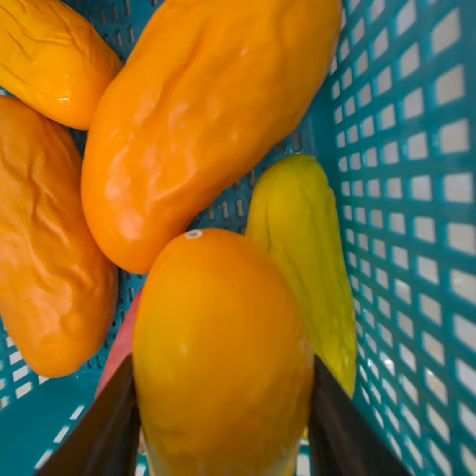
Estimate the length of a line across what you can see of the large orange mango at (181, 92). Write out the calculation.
Physical span ~ 6.5 cm
Edge pixels: (128, 59), (271, 148)
Span in pixels = sqrt((271 - 128)**2 + (148 - 59)**2) = 168 px
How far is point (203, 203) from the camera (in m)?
0.125
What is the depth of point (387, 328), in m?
0.105
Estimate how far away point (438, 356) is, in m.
0.077
